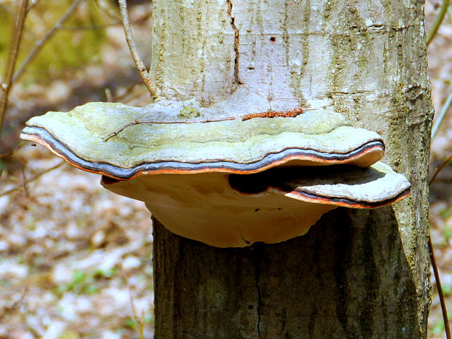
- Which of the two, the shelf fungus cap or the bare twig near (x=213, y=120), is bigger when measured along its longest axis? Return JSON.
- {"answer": "shelf fungus cap"}
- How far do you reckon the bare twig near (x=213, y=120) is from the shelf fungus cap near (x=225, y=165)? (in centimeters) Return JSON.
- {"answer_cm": 7.2}
